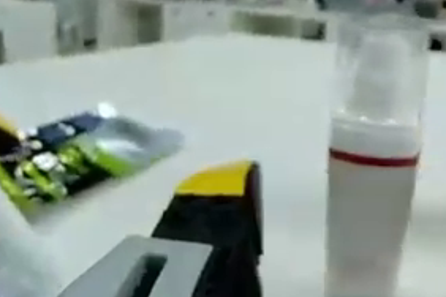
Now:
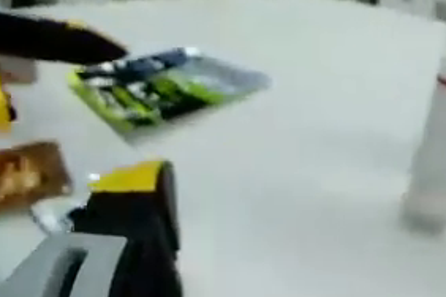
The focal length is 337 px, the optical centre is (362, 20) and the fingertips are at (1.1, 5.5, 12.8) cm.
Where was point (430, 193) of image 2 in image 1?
[357, 274]
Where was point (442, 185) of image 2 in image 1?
[369, 266]
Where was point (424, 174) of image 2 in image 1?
[344, 249]
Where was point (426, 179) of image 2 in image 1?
[348, 256]
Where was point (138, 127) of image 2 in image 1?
[40, 204]
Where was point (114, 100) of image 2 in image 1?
[20, 174]
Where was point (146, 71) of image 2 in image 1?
[56, 139]
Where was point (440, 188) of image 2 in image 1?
[368, 269]
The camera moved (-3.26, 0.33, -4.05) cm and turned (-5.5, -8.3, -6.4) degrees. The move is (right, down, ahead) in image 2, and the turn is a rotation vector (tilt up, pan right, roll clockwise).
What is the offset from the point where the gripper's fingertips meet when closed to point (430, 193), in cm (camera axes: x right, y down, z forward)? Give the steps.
Same point in image 1: (357, 274)
Lens distortion: too large to triangulate
Estimated depth ≈ 13.9 cm
Right of the camera ≈ 3.2 cm
Down from the camera ≈ 8.0 cm
Offset = (right, down, depth) - fingertips = (3.2, 8.0, 13.9) - (1.1, 5.5, 12.8) = (2.1, 2.5, 1.1) cm
Between the fingers? no
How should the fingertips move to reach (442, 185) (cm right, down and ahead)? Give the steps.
Same point in image 1: (369, 266)
Lens distortion: too large to triangulate
Estimated depth ≈ 13.7 cm
Right of the camera ≈ 3.6 cm
Down from the camera ≈ 7.5 cm
Offset = (right, down, depth) - fingertips = (3.6, 7.5, 13.7) - (1.1, 5.5, 12.8) = (2.5, 2.0, 0.9) cm
Between the fingers? no
